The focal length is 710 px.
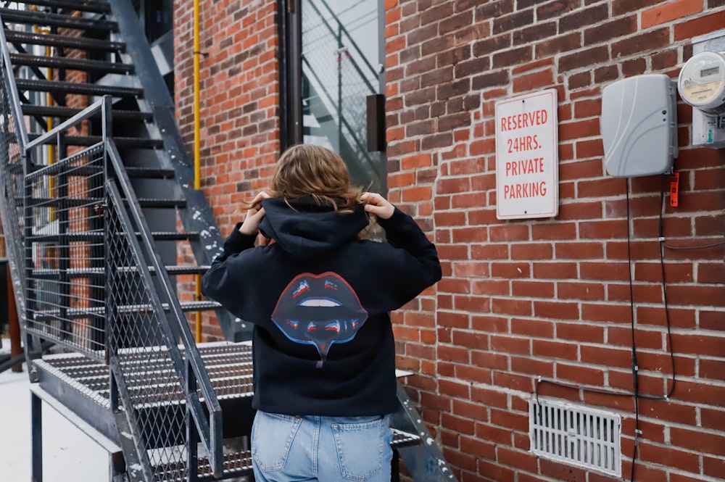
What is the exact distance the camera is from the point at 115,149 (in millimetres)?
3424

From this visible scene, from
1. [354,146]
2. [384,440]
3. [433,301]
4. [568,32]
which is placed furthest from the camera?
[354,146]

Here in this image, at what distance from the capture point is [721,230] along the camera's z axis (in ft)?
7.91

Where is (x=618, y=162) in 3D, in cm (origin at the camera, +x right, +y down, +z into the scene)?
(91, -28, 254)

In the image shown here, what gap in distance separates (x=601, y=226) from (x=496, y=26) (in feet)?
3.49

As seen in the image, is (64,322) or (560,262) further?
(64,322)

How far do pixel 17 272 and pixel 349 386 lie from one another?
3589mm

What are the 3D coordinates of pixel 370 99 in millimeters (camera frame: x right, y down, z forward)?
(47, -801, 4016)

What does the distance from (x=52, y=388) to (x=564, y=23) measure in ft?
11.0

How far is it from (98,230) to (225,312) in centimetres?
122

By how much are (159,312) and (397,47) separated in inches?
73.9

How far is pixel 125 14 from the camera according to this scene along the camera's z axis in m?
6.42

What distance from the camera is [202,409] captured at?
2992 mm

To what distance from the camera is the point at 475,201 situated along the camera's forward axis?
11.0 ft

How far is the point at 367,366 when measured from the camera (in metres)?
2.03

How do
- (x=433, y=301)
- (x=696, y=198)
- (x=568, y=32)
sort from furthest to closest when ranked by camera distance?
(x=433, y=301) → (x=568, y=32) → (x=696, y=198)

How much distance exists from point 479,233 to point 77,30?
20.6 feet

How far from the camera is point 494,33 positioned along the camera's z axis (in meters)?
3.22

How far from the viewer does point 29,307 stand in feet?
14.9

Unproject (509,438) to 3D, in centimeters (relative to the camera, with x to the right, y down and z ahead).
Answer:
(67, 89, 321)

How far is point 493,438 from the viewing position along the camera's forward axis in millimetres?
3299

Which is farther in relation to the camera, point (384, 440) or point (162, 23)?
point (162, 23)

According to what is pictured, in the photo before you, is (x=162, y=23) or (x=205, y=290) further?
(x=162, y=23)
